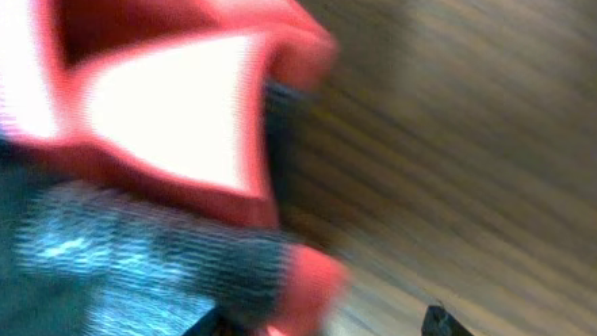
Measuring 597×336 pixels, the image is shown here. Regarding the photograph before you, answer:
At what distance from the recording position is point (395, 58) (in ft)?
0.384

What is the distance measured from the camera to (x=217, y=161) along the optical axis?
10.9 cm

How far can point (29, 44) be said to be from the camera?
0.364 ft

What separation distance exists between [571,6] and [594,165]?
42 millimetres

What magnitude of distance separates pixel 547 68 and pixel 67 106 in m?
0.124

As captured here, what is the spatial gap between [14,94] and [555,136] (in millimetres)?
140

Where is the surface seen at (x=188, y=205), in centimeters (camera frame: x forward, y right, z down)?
(11.3, -2.8, 1.0)

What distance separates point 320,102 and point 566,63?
66 millimetres

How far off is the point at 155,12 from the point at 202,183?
4.7 cm

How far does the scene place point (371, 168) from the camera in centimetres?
12.0

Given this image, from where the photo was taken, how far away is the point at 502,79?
0.114m

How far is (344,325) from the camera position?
0.125 metres

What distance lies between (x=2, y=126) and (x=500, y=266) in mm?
138

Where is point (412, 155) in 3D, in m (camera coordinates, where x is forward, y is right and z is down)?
(0.119, 0.031, -0.003)

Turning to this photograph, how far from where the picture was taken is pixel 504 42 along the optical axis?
113 millimetres

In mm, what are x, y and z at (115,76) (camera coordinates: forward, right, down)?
(111, -44, -22)

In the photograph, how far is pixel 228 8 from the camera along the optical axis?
0.383 feet

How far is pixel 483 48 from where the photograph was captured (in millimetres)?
114
